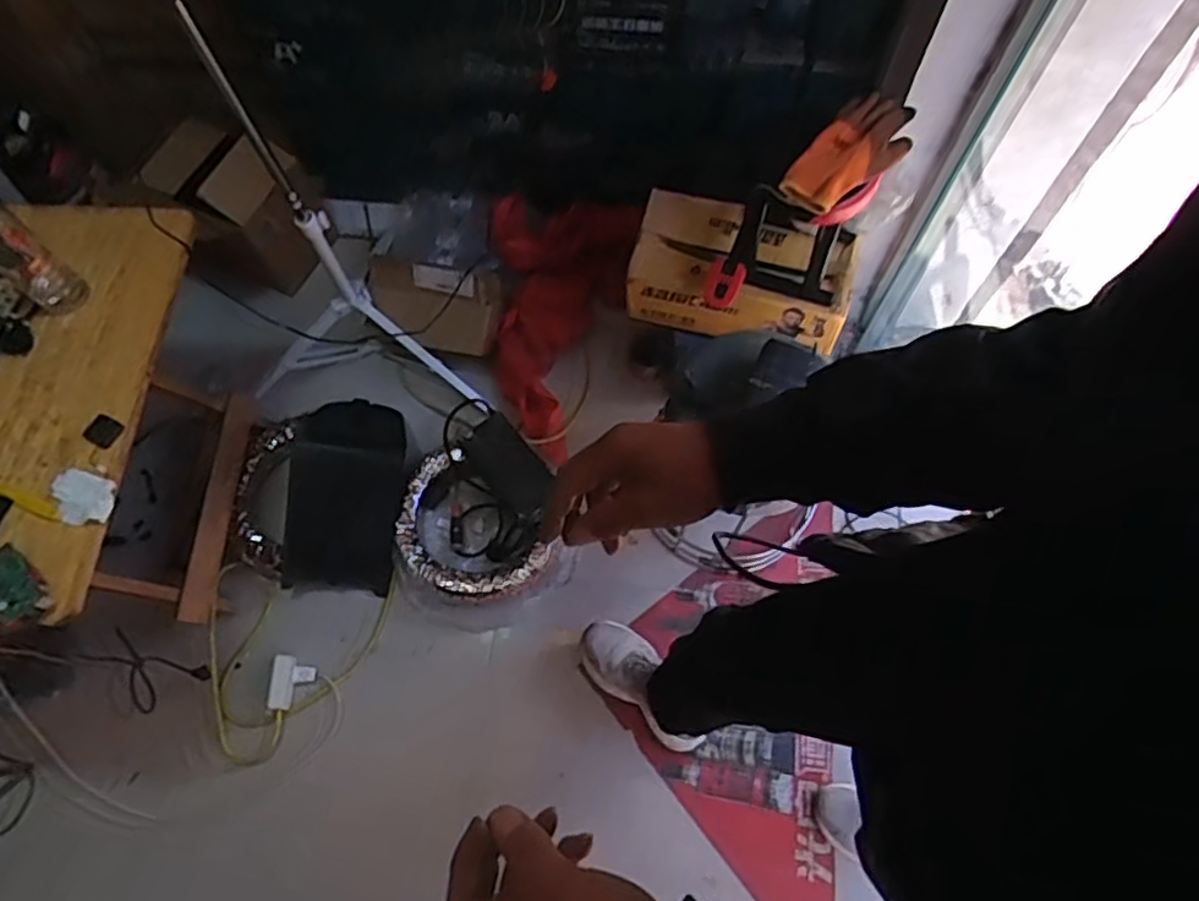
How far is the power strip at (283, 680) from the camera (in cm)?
143.4
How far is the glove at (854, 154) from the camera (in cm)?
113.9
